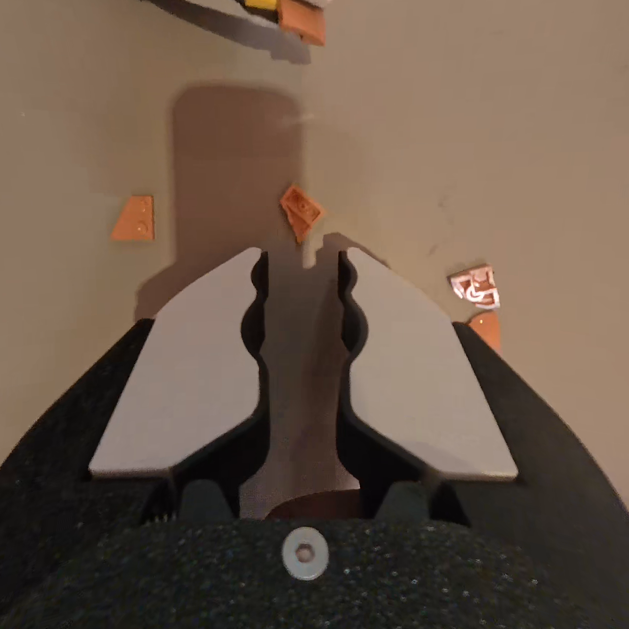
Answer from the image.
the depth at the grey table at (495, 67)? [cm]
14.3
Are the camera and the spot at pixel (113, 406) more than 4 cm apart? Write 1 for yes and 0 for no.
1
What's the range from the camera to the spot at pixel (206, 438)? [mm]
69
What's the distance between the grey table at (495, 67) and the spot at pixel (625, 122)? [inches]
2.2
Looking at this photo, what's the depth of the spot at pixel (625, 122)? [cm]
15.0
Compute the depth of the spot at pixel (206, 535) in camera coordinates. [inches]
2.1
